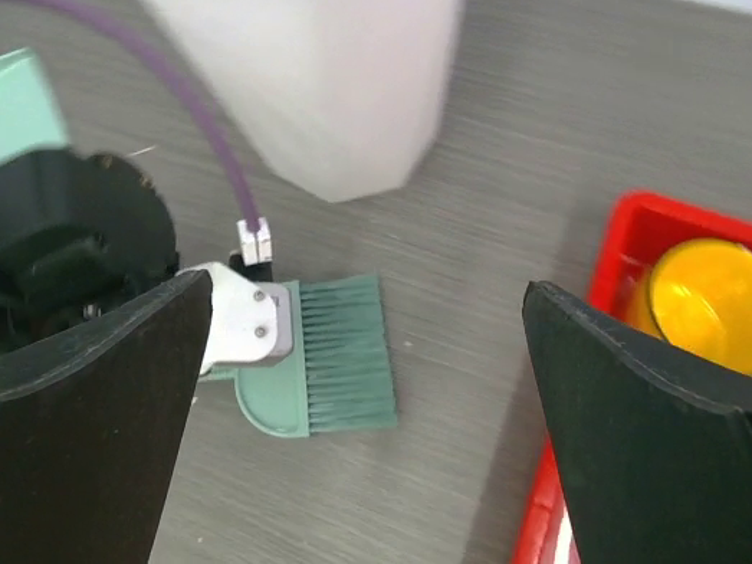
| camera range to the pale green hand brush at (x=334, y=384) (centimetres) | 43.3 |
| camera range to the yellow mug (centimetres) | 40.6 |
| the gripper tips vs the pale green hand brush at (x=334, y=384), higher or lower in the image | higher |
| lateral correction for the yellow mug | right |
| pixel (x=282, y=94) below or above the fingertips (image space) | above |
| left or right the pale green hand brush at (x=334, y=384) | left |
